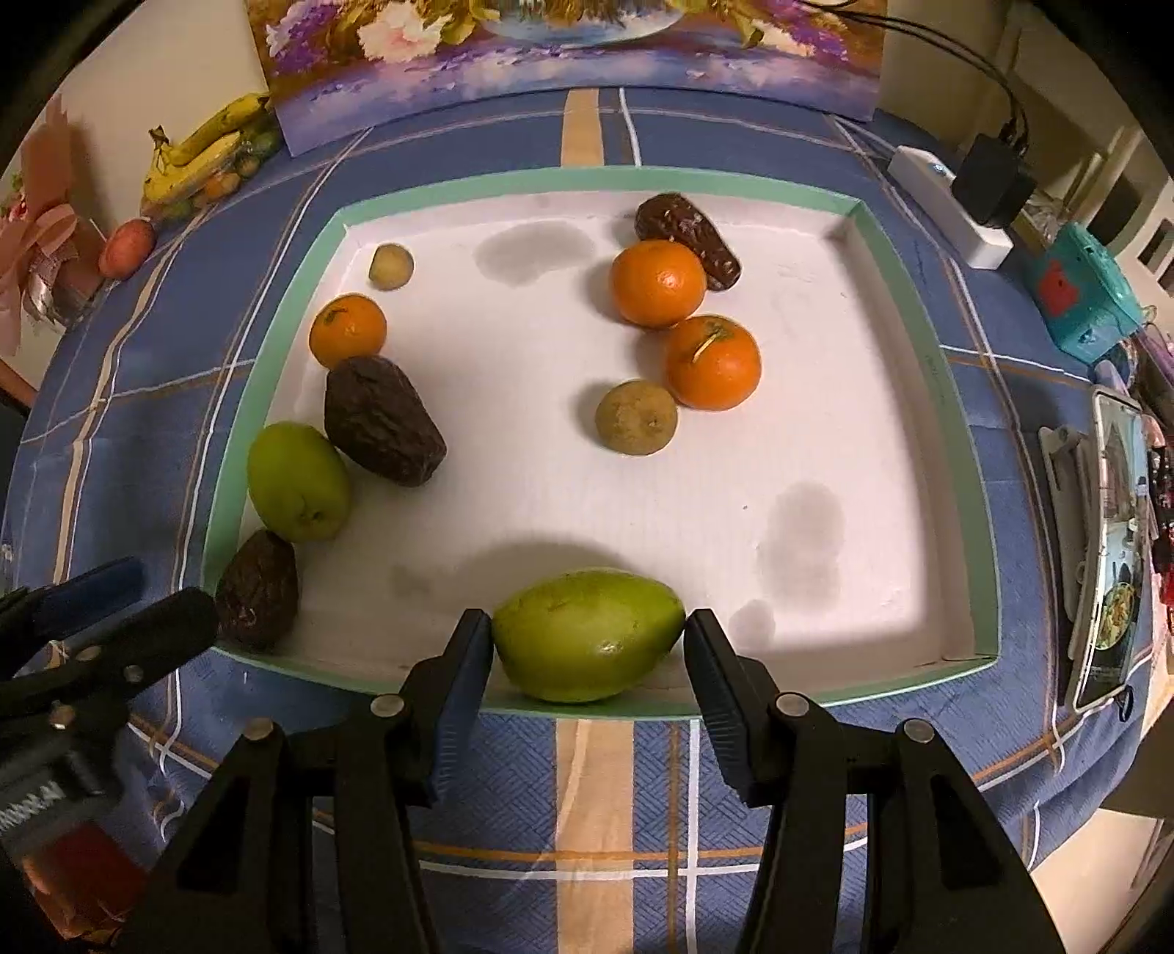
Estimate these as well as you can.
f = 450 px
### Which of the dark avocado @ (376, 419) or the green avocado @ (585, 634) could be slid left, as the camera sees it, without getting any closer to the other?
The dark avocado.

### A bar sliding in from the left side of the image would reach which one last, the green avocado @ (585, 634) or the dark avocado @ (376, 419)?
The green avocado.

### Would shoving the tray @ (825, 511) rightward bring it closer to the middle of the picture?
No.

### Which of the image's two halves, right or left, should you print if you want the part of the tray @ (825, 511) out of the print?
Left.

